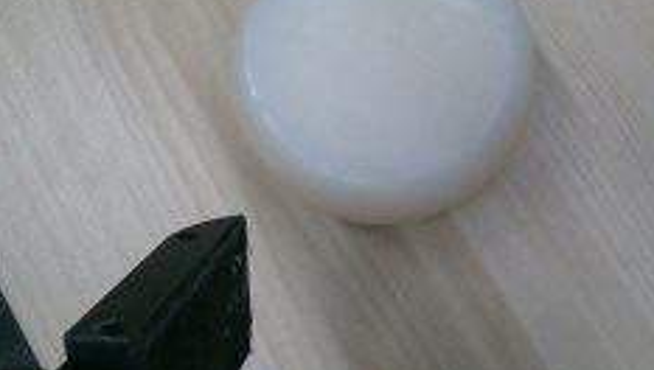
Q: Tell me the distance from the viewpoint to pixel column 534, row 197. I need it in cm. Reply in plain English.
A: Relative to the camera, pixel column 534, row 197 sits at a depth of 15 cm.
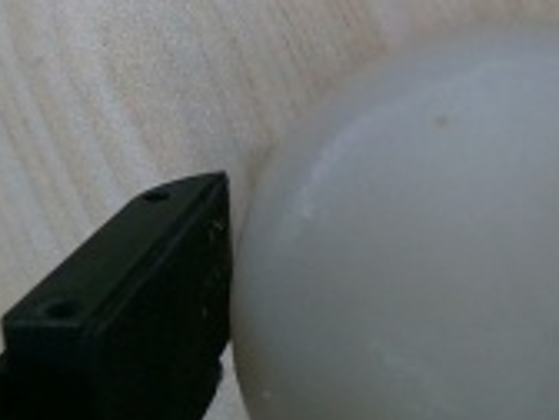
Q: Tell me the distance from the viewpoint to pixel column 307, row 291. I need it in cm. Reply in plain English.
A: Relative to the camera, pixel column 307, row 291 sits at a depth of 7 cm.
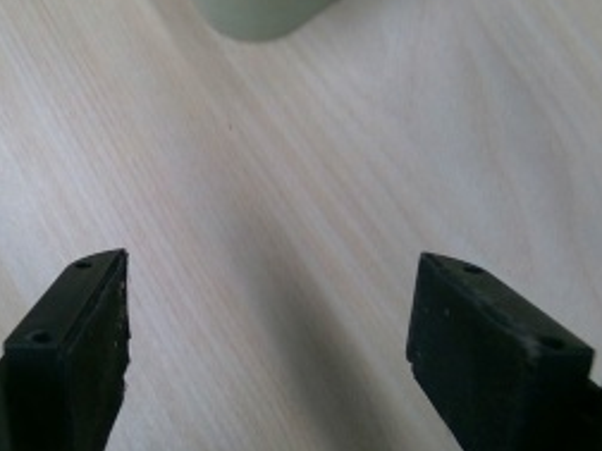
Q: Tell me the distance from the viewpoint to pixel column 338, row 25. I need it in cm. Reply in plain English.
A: Relative to the camera, pixel column 338, row 25 sits at a depth of 16 cm.
